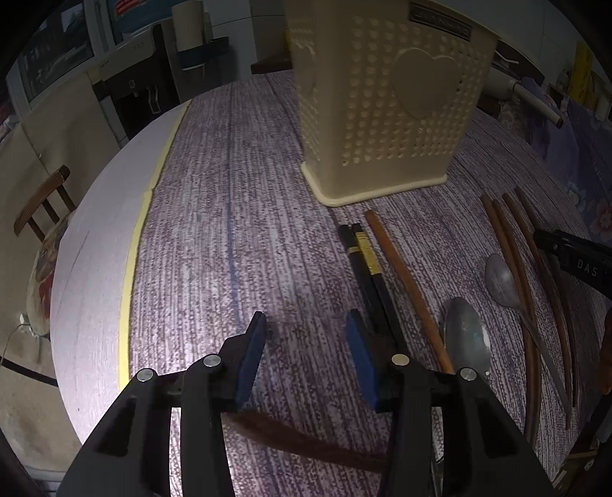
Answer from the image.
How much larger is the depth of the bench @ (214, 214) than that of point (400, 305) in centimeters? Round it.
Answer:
5 cm
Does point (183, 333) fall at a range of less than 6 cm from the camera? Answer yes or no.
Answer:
no
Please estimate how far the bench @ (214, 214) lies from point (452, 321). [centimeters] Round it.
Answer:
18 cm
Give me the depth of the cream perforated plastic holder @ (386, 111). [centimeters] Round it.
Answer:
11 cm
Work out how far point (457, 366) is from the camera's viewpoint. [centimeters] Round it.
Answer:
10 cm
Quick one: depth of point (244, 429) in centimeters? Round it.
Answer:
9 cm
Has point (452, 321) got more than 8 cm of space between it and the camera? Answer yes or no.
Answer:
yes
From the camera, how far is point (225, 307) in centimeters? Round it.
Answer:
13 cm
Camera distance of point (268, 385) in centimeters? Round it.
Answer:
11 cm
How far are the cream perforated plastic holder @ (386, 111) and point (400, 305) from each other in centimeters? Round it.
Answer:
12 cm
